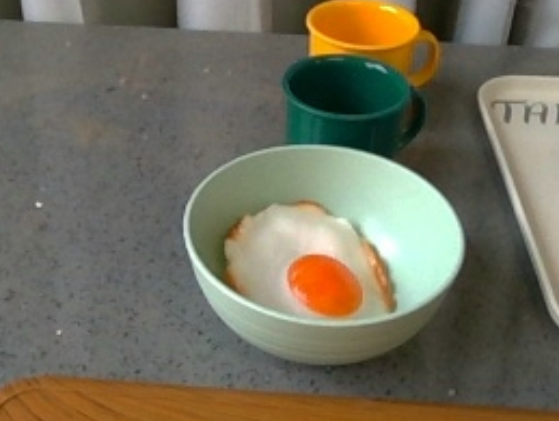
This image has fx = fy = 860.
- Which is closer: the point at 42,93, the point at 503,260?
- The point at 503,260 is the nearer one.
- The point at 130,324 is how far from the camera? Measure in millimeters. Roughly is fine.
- The camera is 421 millimeters from the point at 130,324.
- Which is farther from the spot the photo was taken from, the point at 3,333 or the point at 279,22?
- The point at 279,22 is further away.
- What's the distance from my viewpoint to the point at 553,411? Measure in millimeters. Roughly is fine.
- 389 millimeters from the camera.
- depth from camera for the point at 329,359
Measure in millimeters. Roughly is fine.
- That's 377 millimeters.
